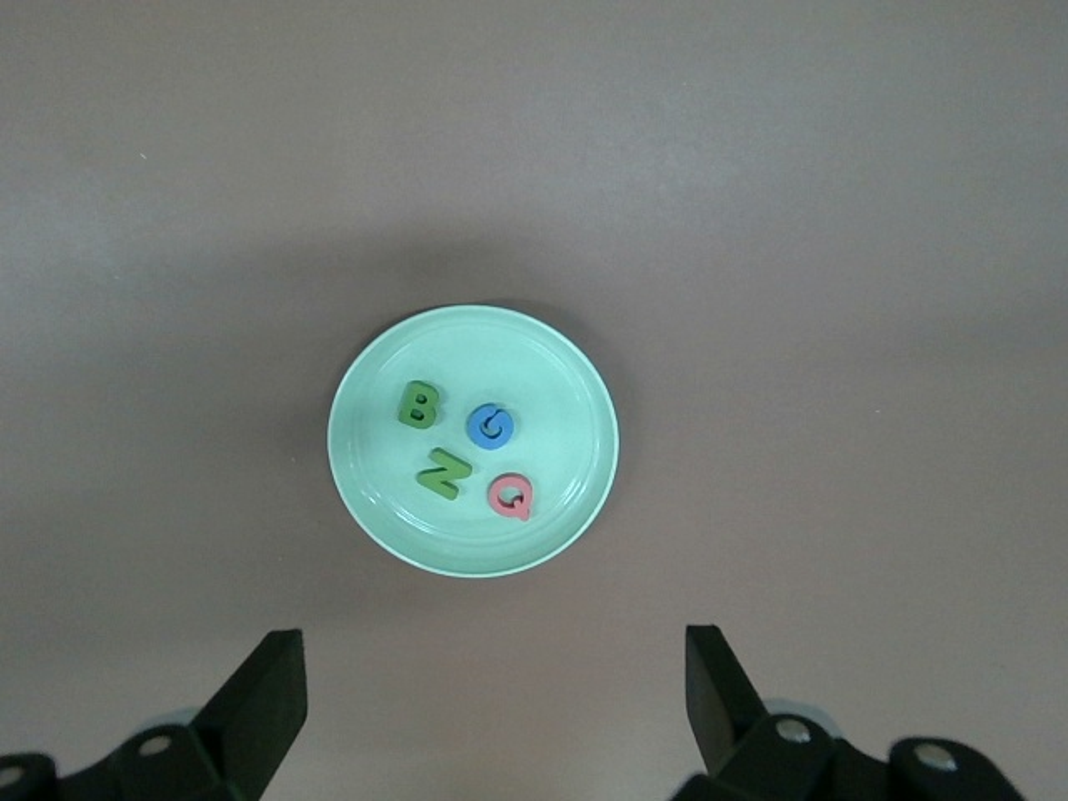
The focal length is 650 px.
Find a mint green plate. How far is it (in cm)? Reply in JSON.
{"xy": [479, 354], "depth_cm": 44.4}
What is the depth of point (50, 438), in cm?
45.5
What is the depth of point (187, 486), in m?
0.468
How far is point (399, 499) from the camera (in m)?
0.470
